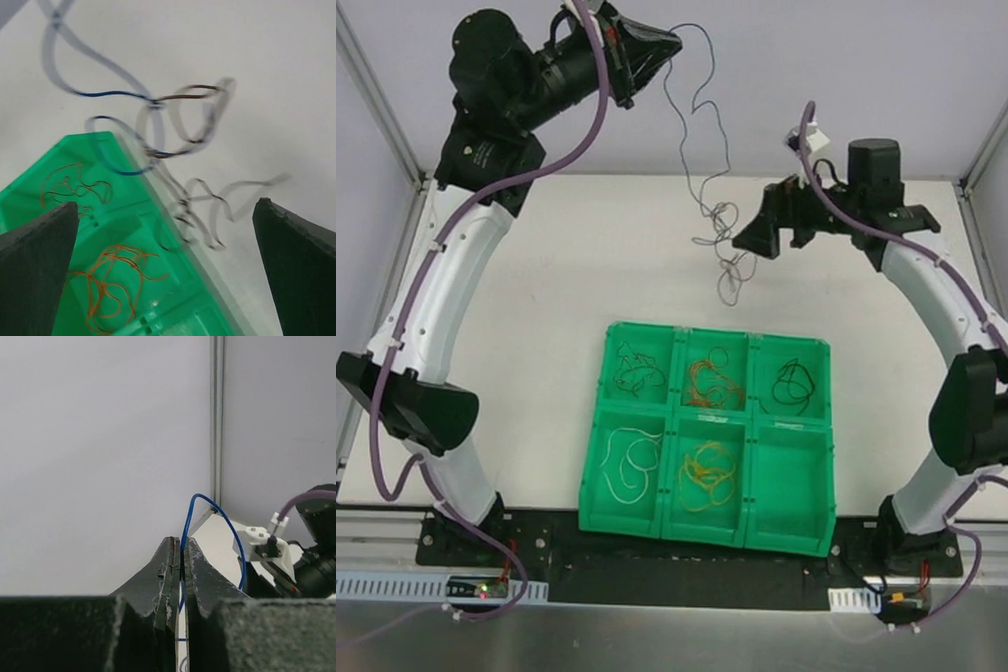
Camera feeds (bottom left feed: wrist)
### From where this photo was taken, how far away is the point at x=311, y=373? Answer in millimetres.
It's about 622 mm away.

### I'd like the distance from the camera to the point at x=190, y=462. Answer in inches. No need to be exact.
It's about 32 in away.

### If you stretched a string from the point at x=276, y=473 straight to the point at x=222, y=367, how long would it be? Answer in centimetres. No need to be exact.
My estimate is 30 cm.

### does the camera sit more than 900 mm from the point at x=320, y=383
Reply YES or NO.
NO

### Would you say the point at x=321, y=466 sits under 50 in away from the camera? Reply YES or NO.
YES

